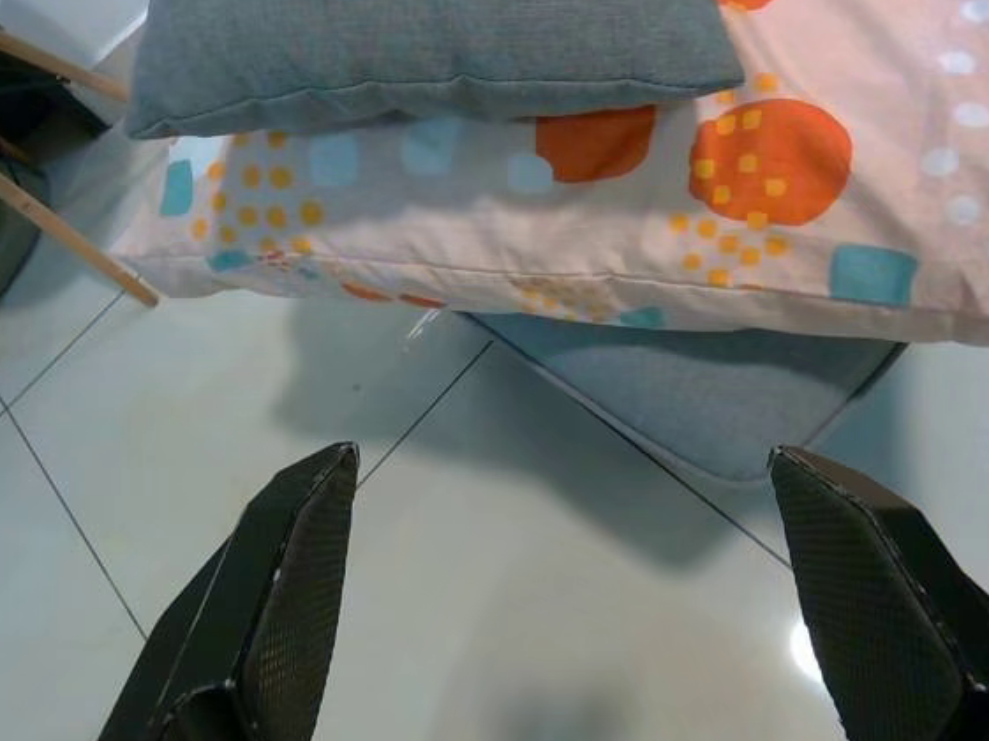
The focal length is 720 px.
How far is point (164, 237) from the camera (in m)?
0.497
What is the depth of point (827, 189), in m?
0.326
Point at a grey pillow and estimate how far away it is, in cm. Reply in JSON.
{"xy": [431, 39], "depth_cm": 30.5}
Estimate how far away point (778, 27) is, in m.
0.333
